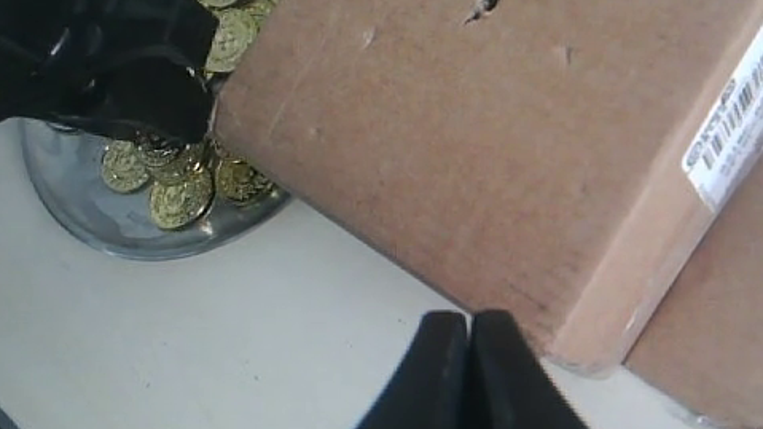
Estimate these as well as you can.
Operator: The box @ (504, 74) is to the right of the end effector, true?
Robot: yes
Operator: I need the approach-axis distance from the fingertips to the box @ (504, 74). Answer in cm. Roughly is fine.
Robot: approx. 11 centimeters
